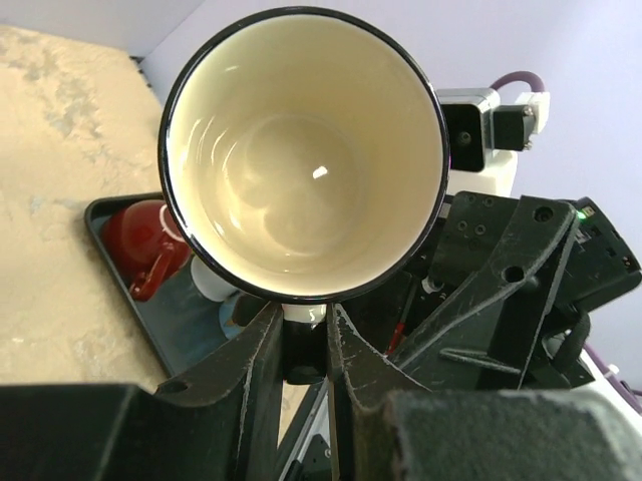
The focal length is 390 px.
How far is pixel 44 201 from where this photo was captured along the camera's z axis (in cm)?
45.1

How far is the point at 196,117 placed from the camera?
0.407ft

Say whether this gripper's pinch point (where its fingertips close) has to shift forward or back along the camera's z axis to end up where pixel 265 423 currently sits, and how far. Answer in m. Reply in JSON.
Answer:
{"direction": "back", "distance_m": 0.044}

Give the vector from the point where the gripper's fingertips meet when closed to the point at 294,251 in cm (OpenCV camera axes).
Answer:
(-0.4, -2.2, 0.2)

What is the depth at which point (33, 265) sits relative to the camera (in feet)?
1.344

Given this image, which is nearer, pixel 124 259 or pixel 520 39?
pixel 124 259

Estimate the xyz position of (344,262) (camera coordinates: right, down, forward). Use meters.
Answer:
(0.006, 0.007, 0.143)

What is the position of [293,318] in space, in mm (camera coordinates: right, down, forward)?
(-11, 25, 131)

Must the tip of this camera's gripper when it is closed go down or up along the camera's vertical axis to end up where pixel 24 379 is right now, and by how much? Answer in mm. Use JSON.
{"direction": "down", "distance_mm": 101}

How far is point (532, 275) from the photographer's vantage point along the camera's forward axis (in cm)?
16.3

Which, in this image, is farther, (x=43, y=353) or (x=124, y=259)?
(x=124, y=259)

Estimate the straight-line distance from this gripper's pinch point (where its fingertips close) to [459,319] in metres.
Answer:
0.060

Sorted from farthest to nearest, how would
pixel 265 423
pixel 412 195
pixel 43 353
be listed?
pixel 43 353 → pixel 412 195 → pixel 265 423

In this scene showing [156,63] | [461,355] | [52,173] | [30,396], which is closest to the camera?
[30,396]

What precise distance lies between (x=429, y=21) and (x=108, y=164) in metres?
0.540

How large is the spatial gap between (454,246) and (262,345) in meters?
0.139

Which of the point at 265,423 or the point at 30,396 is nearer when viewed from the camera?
the point at 30,396

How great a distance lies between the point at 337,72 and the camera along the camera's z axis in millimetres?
136

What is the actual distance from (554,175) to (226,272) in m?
0.661

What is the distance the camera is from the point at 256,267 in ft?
0.445

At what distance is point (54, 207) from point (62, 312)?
0.130 m

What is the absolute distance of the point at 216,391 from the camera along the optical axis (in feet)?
0.225

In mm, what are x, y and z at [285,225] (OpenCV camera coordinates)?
(-16, -7, 151)

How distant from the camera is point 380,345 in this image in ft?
0.705

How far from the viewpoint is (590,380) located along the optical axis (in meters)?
0.293

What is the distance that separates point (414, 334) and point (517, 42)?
0.618 metres

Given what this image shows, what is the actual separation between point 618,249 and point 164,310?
0.500 m
